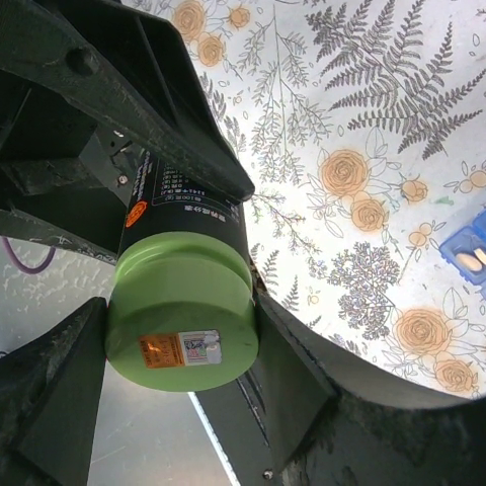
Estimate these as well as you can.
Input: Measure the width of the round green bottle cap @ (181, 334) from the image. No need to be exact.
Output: Somewhere near 4 centimetres.
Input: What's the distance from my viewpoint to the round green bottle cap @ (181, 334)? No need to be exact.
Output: The round green bottle cap @ (181, 334) sits about 13 centimetres away.
